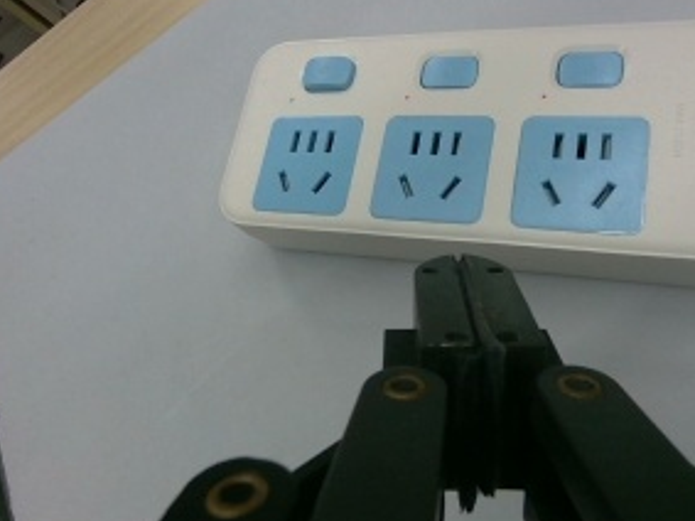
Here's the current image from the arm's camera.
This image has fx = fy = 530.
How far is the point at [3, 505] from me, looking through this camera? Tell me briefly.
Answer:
The depth is 113.9 centimeters.
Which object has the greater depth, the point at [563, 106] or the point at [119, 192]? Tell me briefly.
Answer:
The point at [119, 192] is further away.
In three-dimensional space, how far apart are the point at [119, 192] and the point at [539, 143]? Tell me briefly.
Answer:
Just about 18.7 centimeters.
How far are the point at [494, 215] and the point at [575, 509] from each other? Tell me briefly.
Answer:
It comes to 9.6 centimeters.
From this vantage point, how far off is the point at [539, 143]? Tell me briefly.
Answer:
14.5 centimeters from the camera.
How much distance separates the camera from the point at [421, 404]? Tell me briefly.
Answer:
Approximately 6.7 centimeters.
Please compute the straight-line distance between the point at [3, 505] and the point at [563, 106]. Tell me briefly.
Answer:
That's roughly 134.3 centimeters.
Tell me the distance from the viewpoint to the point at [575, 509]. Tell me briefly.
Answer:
That's 5.9 centimeters.
